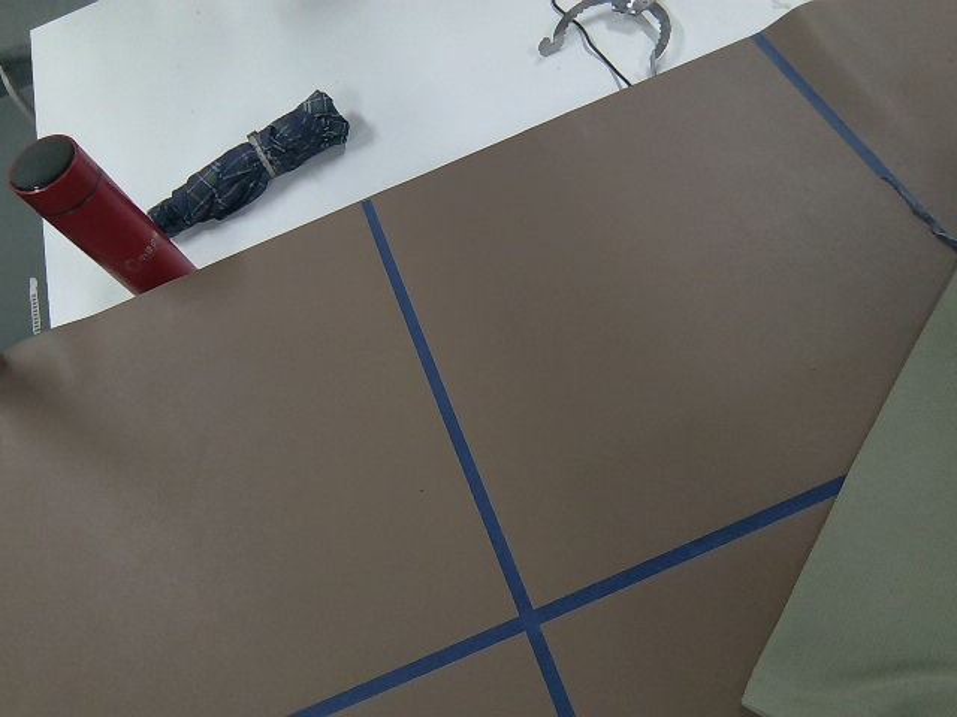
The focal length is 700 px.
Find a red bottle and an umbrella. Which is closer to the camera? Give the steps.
Red bottle: pixel (54, 175), depth ≈ 56.0 cm
Umbrella: pixel (314, 127), depth ≈ 79.3 cm
Comparison: 56.0 < 79.3
Answer: red bottle
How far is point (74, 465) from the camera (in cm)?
57.9
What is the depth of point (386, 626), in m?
0.48
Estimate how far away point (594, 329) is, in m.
0.55
